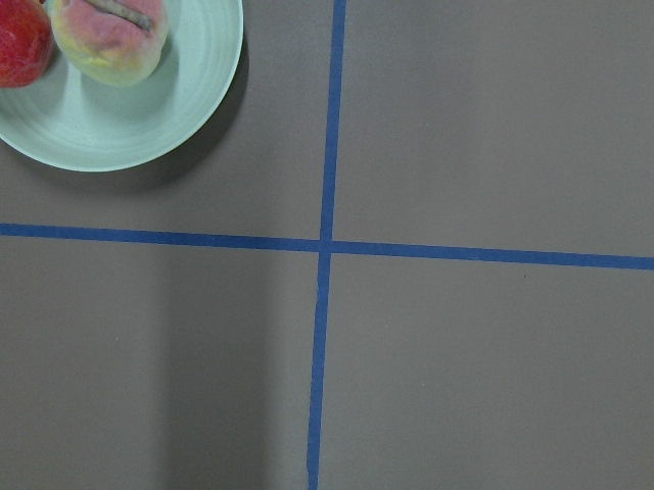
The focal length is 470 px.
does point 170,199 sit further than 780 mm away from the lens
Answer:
no
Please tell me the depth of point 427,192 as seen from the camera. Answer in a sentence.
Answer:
In camera coordinates, point 427,192 has a depth of 391 mm.
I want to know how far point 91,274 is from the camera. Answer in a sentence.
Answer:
By my estimate, point 91,274 is 394 mm from the camera.
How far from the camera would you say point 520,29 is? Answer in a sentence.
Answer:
Along the camera's viewing axis, point 520,29 is 391 mm out.
